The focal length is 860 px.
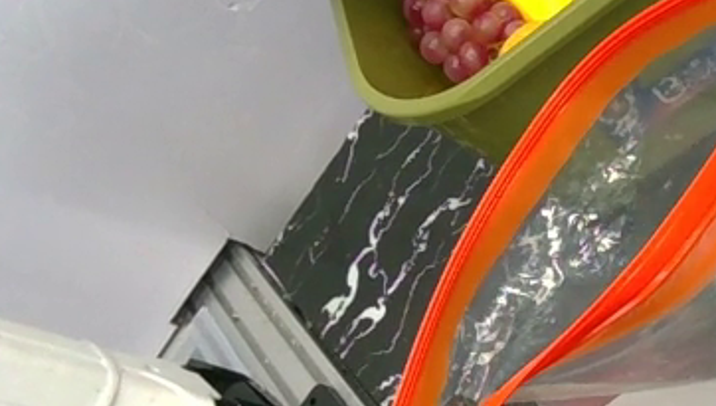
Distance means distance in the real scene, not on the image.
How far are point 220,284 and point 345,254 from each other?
16.2cm

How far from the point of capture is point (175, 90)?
725 millimetres

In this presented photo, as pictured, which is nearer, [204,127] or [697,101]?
[697,101]

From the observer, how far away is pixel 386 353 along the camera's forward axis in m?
0.612

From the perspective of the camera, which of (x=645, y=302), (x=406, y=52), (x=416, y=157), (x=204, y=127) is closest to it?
(x=645, y=302)

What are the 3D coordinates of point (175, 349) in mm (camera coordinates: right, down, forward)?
(-162, 135, 814)

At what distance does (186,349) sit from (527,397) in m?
0.699

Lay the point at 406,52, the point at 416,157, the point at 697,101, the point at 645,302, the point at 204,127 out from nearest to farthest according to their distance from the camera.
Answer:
1. the point at 645,302
2. the point at 697,101
3. the point at 406,52
4. the point at 416,157
5. the point at 204,127

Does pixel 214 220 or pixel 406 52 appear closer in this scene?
pixel 406 52

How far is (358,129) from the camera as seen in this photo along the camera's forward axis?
754 millimetres

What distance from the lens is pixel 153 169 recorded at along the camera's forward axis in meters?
0.746

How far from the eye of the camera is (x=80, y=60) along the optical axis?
68.7 cm

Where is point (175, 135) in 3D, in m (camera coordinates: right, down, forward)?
(-0.142, -0.051, 0.741)

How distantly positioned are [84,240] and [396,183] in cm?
26.1

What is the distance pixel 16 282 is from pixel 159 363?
0.313 meters

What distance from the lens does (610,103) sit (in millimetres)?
185

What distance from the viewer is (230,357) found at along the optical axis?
2.443 ft

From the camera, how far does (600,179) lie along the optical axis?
0.594 ft

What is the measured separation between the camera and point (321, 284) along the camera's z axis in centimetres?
70.0

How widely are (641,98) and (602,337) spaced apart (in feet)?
0.238

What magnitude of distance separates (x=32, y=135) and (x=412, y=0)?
32.4cm

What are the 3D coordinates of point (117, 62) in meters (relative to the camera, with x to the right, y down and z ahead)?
(-0.173, -0.101, 0.700)
